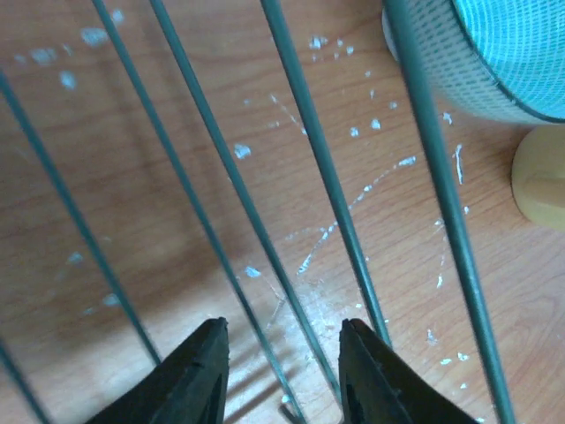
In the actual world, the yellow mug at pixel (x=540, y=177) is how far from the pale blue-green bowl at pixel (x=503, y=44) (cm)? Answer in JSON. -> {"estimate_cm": 7.0}
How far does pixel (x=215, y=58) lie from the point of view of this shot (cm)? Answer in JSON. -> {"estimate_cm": 12.4}
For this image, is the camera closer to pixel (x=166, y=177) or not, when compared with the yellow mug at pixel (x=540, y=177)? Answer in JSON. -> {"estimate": true}
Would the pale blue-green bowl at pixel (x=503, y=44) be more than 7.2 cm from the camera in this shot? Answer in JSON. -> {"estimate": true}
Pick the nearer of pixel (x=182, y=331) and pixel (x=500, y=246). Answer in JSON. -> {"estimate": "pixel (x=182, y=331)"}
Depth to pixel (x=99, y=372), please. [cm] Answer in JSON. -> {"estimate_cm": 11.3}
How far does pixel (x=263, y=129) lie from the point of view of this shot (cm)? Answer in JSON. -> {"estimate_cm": 13.3}
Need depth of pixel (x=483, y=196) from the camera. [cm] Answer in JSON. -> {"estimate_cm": 18.4}
